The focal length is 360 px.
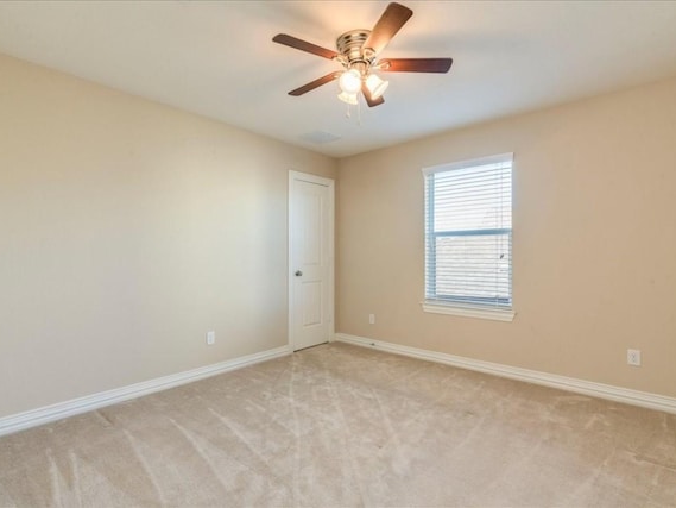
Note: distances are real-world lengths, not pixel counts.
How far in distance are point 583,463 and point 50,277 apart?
11.8 feet

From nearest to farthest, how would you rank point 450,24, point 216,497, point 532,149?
point 216,497
point 450,24
point 532,149

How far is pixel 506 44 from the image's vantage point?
2284mm

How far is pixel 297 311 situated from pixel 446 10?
334cm

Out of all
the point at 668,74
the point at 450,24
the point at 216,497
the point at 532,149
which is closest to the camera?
the point at 216,497

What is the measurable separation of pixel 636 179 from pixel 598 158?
31 centimetres

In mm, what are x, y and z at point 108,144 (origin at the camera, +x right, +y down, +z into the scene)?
(-1813, -864, 2826)

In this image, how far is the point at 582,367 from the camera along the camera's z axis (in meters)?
3.08

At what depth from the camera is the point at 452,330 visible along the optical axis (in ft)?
12.6

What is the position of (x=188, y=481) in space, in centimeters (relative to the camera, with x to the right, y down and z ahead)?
(-77, 117, 185)

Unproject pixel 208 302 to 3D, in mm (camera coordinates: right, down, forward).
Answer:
(-1262, 473, 3496)

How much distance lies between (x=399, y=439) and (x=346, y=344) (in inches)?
96.5

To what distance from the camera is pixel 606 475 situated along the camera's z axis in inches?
76.4

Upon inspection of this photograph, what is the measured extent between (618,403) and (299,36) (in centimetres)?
353

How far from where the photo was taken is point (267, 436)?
7.59 ft

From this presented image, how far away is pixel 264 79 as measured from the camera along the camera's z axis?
8.85 feet

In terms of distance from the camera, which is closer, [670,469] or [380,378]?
[670,469]

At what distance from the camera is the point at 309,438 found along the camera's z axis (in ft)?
7.52

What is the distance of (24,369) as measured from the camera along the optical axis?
242 cm

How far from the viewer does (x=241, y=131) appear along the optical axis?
3.79 metres

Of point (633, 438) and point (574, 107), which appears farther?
point (574, 107)

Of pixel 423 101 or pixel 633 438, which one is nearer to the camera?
pixel 633 438

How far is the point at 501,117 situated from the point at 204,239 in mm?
3062
